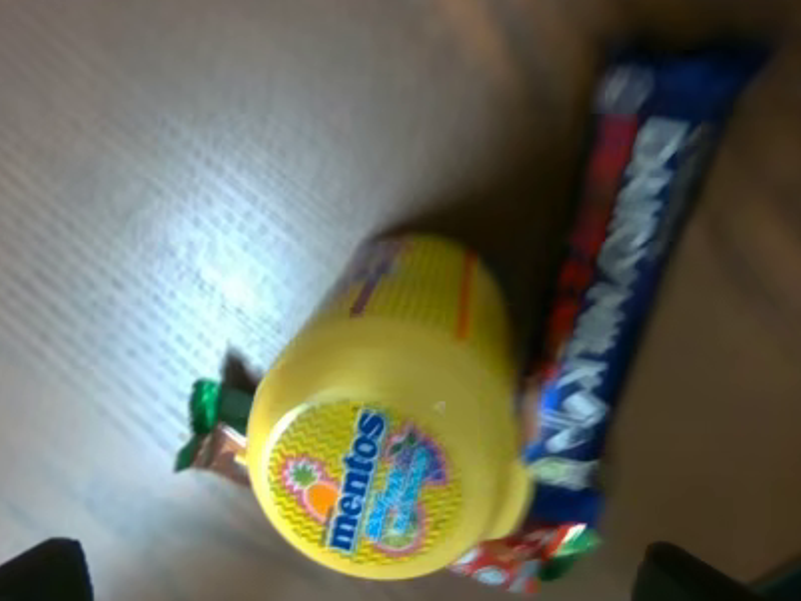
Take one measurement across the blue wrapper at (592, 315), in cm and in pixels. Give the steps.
Real size ≈ 12.3 cm
Opposite edges: (534, 478), (688, 54)
Apparent size = √((688 − 534)² + (478 − 54)²) = 451 px
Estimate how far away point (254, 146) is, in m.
0.196
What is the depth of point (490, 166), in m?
0.186
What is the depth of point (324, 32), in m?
0.180
